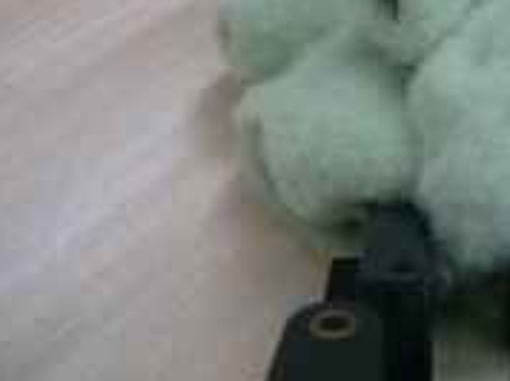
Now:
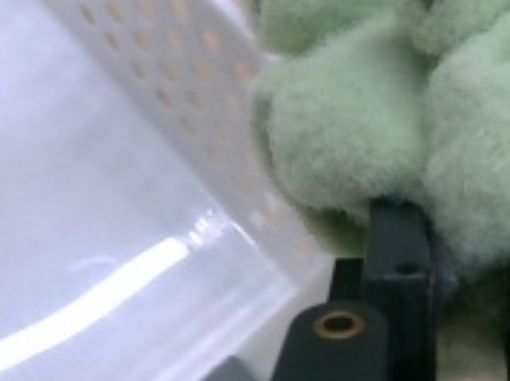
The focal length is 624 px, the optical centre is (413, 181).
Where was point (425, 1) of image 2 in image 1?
moved
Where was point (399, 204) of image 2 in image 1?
on the gripper
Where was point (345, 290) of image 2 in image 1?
on the gripper
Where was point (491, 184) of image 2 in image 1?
moved
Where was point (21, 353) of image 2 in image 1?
out of view
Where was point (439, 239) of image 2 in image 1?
moved
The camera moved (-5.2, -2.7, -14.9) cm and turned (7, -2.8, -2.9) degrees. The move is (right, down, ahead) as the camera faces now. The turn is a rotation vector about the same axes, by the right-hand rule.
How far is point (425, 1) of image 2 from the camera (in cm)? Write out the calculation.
Match in image 1: it moved, so can't triangulate
Estimated depth ≈ 9.1 cm
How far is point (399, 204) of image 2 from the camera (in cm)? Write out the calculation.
Match in image 1: it moves with the camera, so can't triangulate
Estimated depth ≈ 9.1 cm
